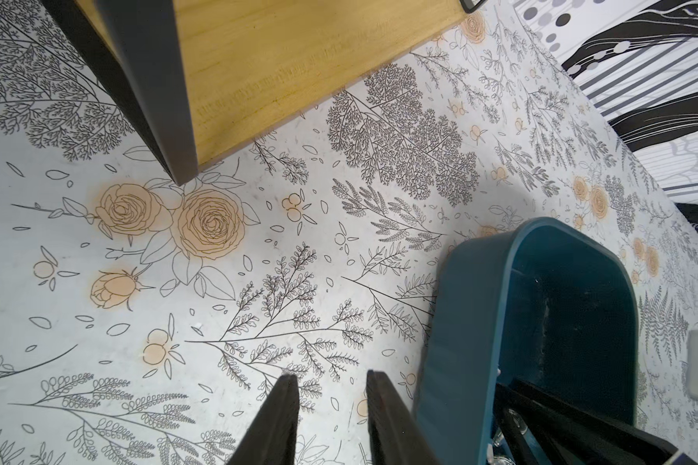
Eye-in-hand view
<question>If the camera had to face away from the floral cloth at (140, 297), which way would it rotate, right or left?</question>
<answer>right</answer>
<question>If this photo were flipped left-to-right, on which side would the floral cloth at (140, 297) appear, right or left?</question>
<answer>right</answer>
